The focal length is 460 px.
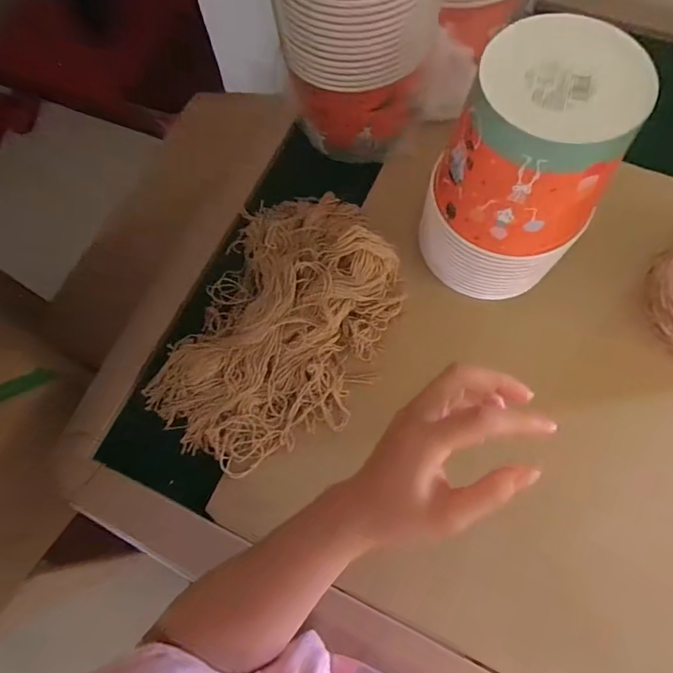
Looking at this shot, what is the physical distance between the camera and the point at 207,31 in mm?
1070

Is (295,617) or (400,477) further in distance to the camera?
(295,617)

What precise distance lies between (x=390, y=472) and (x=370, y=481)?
22mm

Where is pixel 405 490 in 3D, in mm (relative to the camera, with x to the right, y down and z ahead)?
(40, 88, 263)

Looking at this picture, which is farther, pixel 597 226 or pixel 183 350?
pixel 597 226

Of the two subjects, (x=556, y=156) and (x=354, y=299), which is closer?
(x=556, y=156)

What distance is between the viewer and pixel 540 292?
0.542 m

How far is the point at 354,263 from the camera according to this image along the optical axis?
1.539 feet

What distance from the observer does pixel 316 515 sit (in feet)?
1.085

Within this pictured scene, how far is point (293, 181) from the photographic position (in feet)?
1.953

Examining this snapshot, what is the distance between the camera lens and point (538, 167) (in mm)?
348

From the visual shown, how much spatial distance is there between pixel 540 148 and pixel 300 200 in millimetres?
324

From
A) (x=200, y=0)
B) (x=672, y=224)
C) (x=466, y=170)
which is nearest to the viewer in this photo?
(x=466, y=170)

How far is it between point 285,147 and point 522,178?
33.4 cm

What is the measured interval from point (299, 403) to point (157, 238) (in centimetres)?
43.9

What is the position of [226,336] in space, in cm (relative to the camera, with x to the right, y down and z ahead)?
(-12.1, 0.0, 50.9)

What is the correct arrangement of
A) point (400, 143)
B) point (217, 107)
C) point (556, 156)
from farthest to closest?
point (217, 107)
point (400, 143)
point (556, 156)

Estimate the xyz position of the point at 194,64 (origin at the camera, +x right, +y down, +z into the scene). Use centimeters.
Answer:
(-33.6, -64.0, 108.5)

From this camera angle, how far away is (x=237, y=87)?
4.054 feet

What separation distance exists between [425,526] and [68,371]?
513 mm

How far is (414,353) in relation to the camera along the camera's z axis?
0.532 m

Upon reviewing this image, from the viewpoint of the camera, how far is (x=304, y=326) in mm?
486

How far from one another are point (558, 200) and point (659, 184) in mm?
254
